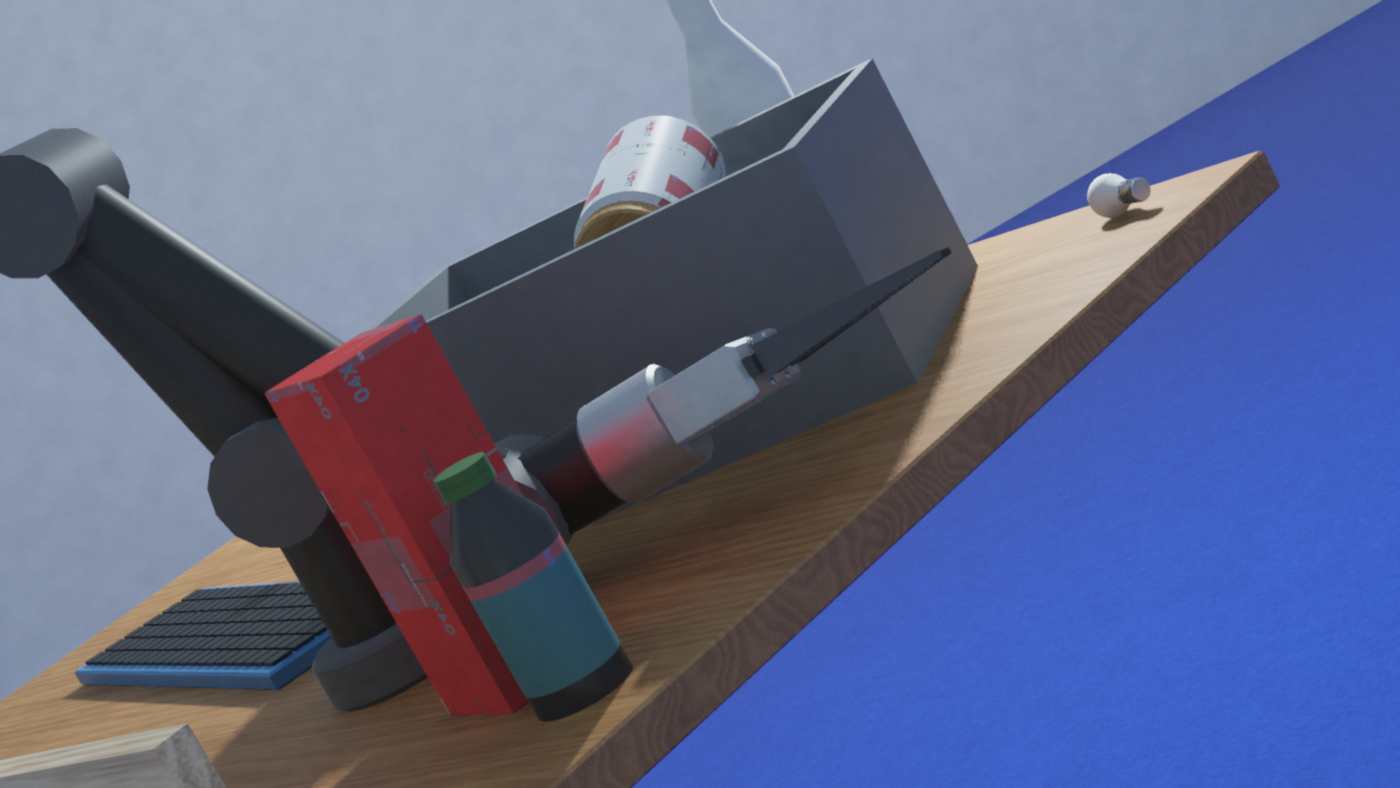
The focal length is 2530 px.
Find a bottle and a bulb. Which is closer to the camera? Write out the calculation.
Bottle: at (529, 593), depth ≈ 129.7 cm
Bulb: at (1116, 194), depth ≈ 173.6 cm
Comparison: 129.7 < 173.6
Closer: bottle
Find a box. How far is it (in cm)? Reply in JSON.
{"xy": [390, 498], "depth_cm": 133.9}
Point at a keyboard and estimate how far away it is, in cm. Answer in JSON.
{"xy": [218, 642], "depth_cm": 185.8}
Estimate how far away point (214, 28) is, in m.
5.030
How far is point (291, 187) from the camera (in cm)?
509.2
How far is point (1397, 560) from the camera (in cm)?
272.6
